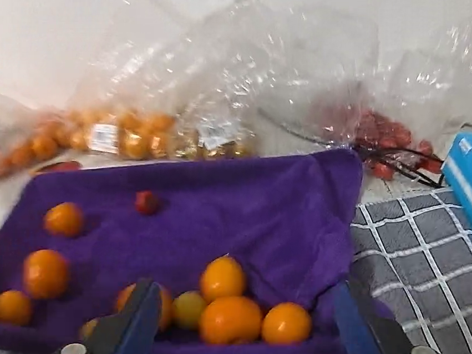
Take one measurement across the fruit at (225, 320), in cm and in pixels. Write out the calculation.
Actual span ≈ 4.2 cm
Edge pixels: (199, 320), (262, 320)
Span in the image = 262 - 199 = 63 px
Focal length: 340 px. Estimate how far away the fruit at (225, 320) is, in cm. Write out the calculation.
Depth = focal length · actual span / span in the image = 340 · 4.2 / 63 = 22.7 cm
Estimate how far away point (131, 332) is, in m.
0.082
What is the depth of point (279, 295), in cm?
25.5
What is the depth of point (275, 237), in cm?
30.6
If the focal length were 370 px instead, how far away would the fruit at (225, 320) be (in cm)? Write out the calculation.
Depth = focal length · actual span / span in the image = 370 · 4.2 / 63 = 24.7 cm
